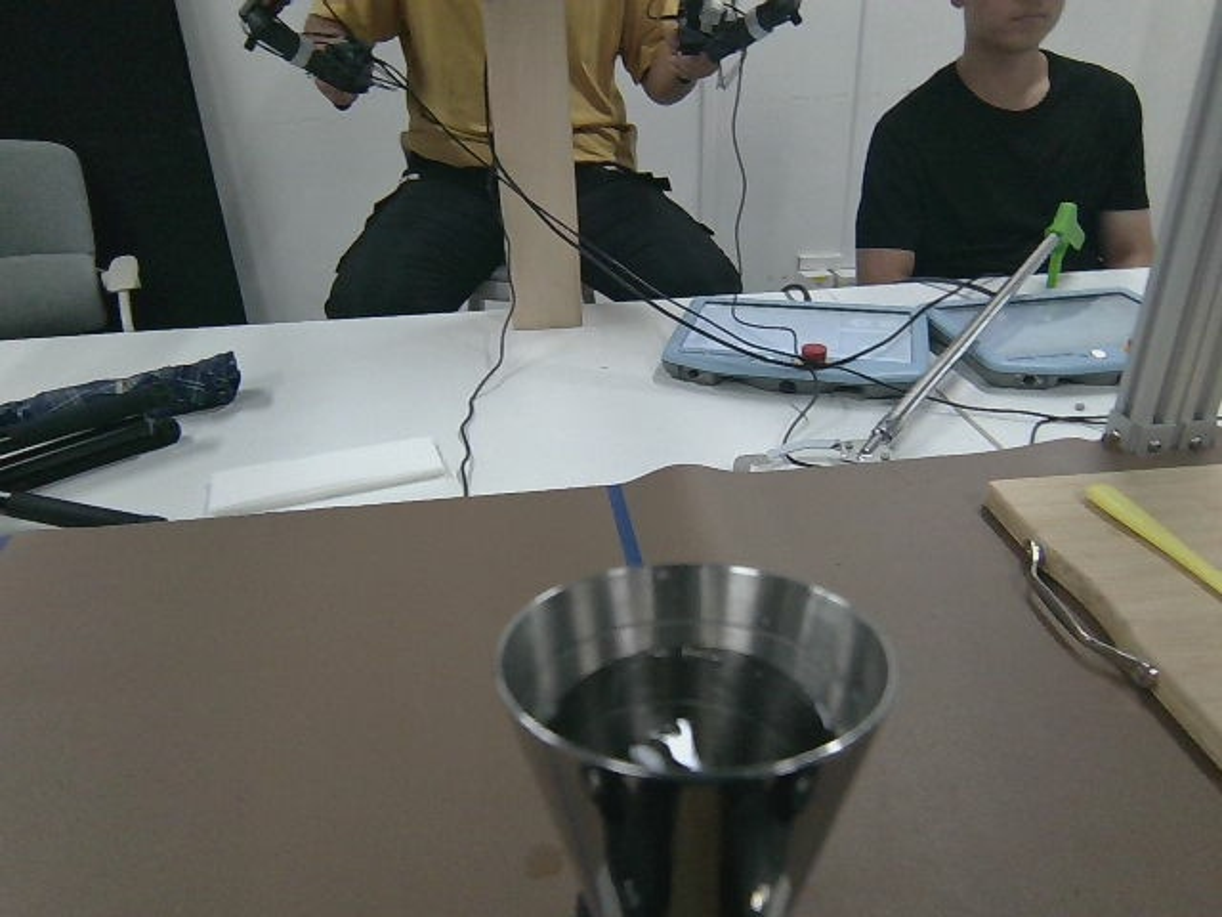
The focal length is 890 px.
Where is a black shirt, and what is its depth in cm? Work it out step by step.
Location: (965, 182)
Endpoints: (866, 173), (1143, 155)
Apparent size = √((1143 − 866)² + (173 − 155)²) = 278 px
Physical size ≈ 44.8 cm
Depth = focal length × physical size ÷ apparent size = 890 × 44.8 ÷ 278 = 143.4 cm
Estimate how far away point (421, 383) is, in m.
1.04
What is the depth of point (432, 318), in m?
1.24
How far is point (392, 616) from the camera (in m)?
0.50
